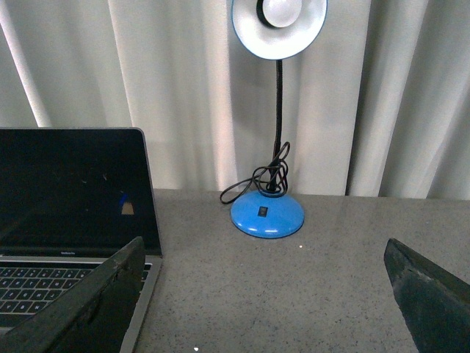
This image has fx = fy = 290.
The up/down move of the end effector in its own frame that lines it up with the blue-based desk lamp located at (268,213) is 24.5 cm down.
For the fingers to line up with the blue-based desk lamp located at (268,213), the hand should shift 5.0 cm to the right.
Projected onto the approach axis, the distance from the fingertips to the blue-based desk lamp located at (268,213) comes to 34.9 cm.
